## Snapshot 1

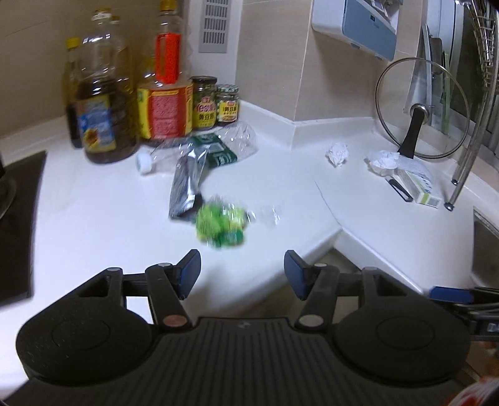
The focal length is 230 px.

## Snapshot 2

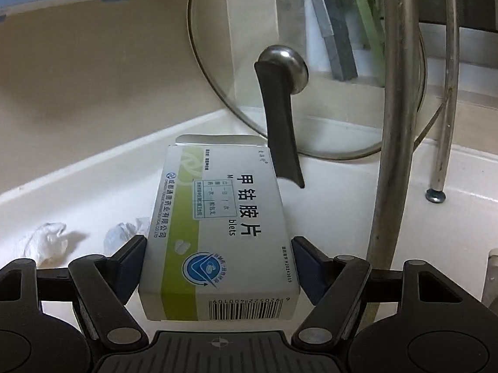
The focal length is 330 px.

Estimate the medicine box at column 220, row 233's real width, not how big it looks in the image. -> Approximately 5.7 cm
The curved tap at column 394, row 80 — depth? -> Approximately 12.4 cm
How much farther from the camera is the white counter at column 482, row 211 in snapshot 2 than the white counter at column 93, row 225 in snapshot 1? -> 4.3 cm
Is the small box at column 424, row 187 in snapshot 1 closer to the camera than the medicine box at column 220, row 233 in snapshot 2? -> No
